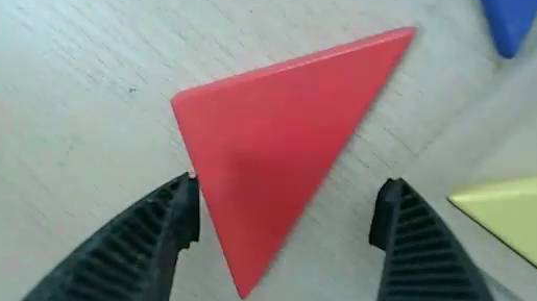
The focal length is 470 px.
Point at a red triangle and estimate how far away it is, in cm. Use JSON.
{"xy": [267, 129], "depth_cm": 13.8}
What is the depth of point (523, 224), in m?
0.13
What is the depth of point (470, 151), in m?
0.13
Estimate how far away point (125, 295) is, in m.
0.09
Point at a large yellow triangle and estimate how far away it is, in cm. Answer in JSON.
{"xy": [523, 211], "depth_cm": 13.3}
